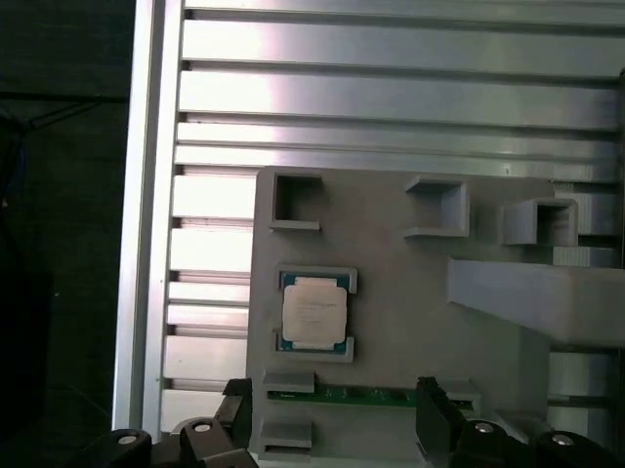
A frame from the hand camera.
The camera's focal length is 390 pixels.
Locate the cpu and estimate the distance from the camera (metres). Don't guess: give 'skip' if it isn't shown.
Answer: 314,313, 0.264 m
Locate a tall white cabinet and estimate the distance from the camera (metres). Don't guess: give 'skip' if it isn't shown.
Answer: skip
